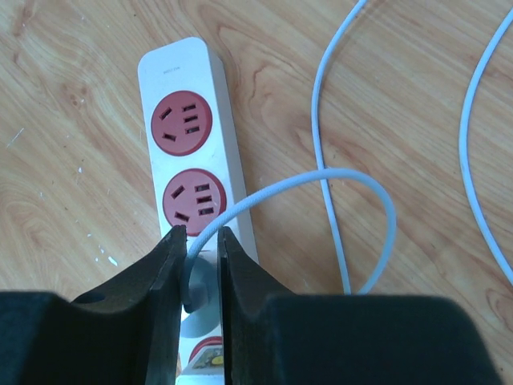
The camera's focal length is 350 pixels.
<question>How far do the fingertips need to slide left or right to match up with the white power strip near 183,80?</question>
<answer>Left by 1.1 cm</answer>
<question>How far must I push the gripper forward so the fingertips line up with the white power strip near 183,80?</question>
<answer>Around 7.4 cm</answer>
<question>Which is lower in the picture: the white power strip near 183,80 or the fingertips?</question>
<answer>The fingertips</answer>
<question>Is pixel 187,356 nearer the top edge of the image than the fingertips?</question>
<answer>No</answer>
